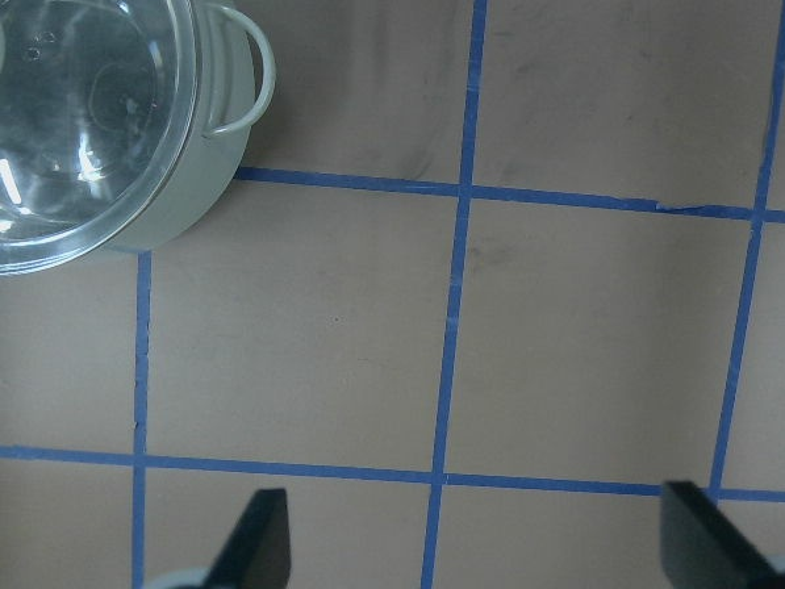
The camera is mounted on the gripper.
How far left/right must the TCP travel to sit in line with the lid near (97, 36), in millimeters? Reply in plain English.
The horizontal offset in the image from the tool tip to the lid near (97, 36) is 231 mm left.

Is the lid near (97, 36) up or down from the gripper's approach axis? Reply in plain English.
In the gripper's own frame, the vertical direction toward the lid near (97, 36) is up.

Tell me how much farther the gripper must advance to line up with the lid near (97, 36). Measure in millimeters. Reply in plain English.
Along where the gripper points, the separation between its tips and the lid near (97, 36) is 265 mm.

